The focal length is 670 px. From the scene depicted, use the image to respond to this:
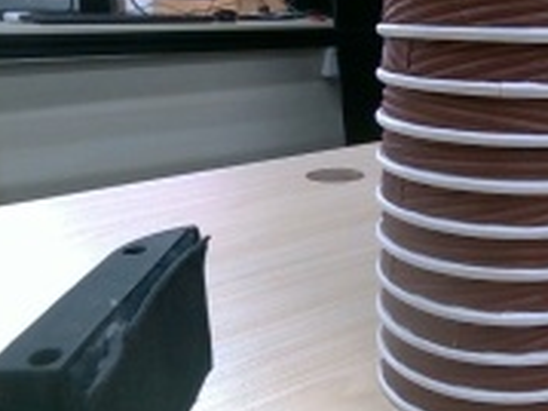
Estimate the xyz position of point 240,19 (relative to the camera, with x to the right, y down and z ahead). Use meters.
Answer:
(-0.070, -0.429, 1.589)

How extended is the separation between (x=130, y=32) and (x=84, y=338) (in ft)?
4.687

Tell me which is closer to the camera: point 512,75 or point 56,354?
point 56,354

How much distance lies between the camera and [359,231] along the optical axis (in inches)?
16.47

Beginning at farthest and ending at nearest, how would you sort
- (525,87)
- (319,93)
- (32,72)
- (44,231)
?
(319,93) → (32,72) → (44,231) → (525,87)

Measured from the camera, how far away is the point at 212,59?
5.305 feet

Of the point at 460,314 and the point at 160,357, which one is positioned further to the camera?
the point at 460,314

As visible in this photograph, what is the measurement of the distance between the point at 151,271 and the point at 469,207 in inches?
5.18

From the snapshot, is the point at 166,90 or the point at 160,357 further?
the point at 166,90

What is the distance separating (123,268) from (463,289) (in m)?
0.141

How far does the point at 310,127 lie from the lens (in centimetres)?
179.1

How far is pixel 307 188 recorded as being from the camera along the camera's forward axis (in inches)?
20.70

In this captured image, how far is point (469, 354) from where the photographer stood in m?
0.202

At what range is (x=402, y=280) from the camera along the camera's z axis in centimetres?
22.0

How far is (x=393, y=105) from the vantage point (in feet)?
0.682

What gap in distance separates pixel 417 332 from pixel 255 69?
1.507m

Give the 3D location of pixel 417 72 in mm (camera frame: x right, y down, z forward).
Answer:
(43, -40, 194)

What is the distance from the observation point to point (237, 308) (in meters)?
0.322

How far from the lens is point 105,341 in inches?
2.73

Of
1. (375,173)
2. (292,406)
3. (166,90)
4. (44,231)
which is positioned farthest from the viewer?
(166,90)

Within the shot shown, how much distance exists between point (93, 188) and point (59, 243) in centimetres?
117.0

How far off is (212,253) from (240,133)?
51.90 inches

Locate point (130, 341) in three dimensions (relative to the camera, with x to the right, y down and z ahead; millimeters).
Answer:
(-14, 14, 72)
